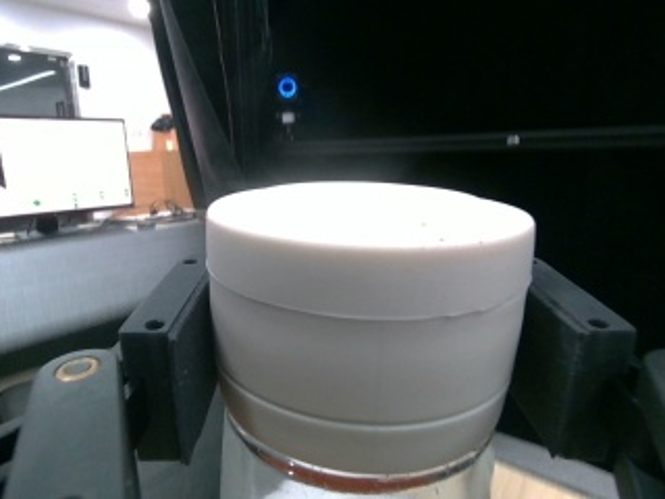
[INFO] range the surface at (34, 127) to the surface at (52, 132): 0.06 meters
[INFO] closer to camera (the surface at (82, 134) vs the surface at (19, 100)): the surface at (82, 134)
[INFO] the surface at (34, 127) z-depth: 1.49 meters
[INFO] camera range to the surface at (69, 50): 3.04 meters
[INFO] viewer distance to the surface at (148, 379): 0.07 meters
[INFO] true distance the surface at (69, 50) to the surface at (82, 134): 1.95 meters
[INFO] line length the surface at (127, 53) to the surface at (19, 100): 0.88 meters
[INFO] the surface at (52, 132) distance from lens: 1.54 meters
